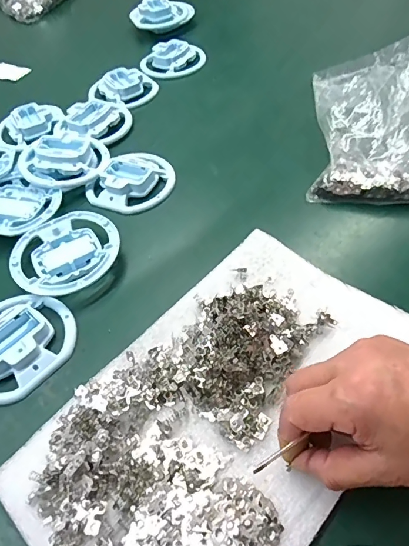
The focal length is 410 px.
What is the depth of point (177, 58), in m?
0.648
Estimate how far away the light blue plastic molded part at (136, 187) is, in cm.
48.1
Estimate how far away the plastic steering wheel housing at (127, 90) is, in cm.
61.5
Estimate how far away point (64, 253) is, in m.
0.404
